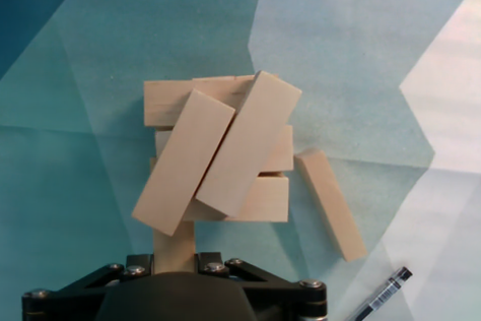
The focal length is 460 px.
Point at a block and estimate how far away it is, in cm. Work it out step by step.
Pixel: (312, 163)
Edges: (306, 150), (358, 258)
Size in the image = sqrt((358 - 306)^2 + (258 - 150)^2) = 120 px
True size ≈ 8.0 cm
Distance = focal length * true size / size in the image = 460 * 8.0 / 120 = 30.7 cm
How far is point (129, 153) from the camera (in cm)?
32.7
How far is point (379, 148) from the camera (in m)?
0.32
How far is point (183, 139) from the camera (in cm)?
23.9
